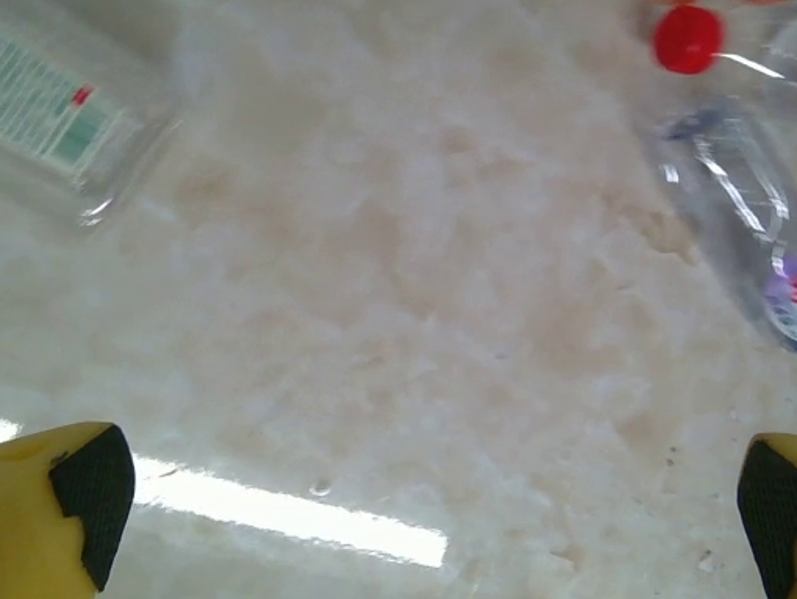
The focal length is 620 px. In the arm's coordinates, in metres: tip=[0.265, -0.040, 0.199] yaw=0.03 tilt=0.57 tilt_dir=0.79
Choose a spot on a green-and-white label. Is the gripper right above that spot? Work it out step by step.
Green-and-white label: pixel (27, 105)
Spot straight below the gripper: (249, 283)
Gap right in the image ≈ -0.070 m
Gap up in the image ≈ 0.065 m
Image right, in the arm's axes = (cos(yaw), sin(yaw)) = (cos(0.03), sin(0.03)) = (1.000, 0.030)
Image up, in the arm's axes = (-sin(yaw), cos(yaw)) = (-0.030, 1.000)
Move = gap right × image right + gap up × image up = -0.070 × (1.000, 0.030) + 0.065 × (-0.030, 1.000) = (-0.072, 0.063) m
Target = tip + move = (0.265, -0.040) + (-0.072, 0.063) = (0.193, 0.023) m
Length of the move = √((-0.072)² + 0.063²) = 0.096 m
Lined up (within 0.02 m)? 0.096 ≥ 0.02, so no
